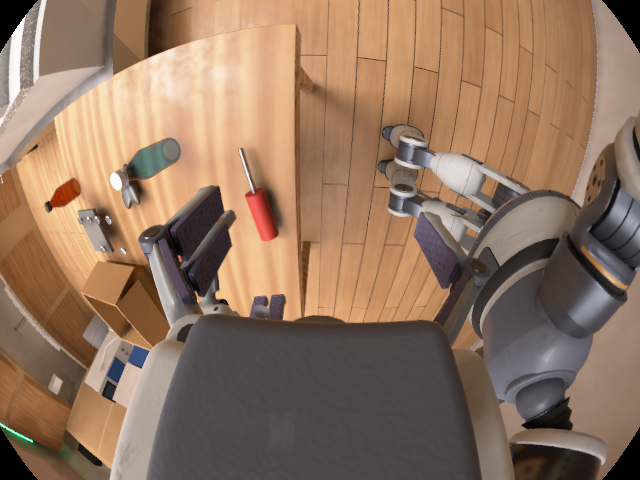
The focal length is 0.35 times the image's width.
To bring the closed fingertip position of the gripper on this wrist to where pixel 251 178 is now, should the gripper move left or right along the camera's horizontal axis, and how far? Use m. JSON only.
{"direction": "left", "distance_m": 0.100}

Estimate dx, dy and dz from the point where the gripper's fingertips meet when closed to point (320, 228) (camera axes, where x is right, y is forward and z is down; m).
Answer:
(0.002, 1.124, -0.052)

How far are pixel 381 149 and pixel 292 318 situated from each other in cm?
85.3

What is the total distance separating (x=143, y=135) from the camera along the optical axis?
0.267 m

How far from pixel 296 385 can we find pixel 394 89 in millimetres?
1098

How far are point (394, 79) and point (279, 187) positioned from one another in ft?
2.846

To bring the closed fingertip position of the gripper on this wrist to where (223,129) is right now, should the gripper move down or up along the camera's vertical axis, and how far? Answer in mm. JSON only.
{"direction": "up", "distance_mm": 148}

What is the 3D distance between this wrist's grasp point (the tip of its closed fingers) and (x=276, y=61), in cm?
24.4

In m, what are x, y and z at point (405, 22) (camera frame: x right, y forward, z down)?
(0.377, 0.596, -0.959)

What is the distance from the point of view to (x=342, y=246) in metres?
1.328

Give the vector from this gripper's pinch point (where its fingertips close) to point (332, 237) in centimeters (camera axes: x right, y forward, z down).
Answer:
(7.1, 115.9, -0.2)

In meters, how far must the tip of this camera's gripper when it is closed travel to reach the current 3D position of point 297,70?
0.251

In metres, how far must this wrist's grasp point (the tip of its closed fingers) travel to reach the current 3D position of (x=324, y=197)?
1.032

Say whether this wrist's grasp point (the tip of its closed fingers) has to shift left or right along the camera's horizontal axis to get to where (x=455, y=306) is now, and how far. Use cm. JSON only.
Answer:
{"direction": "right", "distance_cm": 4.9}

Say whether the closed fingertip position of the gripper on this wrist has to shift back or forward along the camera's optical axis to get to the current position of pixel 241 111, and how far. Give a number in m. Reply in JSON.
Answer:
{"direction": "forward", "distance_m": 0.130}

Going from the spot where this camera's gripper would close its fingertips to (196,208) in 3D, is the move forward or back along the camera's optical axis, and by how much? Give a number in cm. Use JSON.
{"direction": "back", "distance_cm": 3.5}

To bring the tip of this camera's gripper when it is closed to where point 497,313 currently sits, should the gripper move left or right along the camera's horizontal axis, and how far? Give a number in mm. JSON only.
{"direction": "right", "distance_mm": 248}

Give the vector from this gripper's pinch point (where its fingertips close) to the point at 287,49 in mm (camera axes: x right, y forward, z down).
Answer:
(-43, 79, -233)

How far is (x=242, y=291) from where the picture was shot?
47.8 centimetres

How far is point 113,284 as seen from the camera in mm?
367
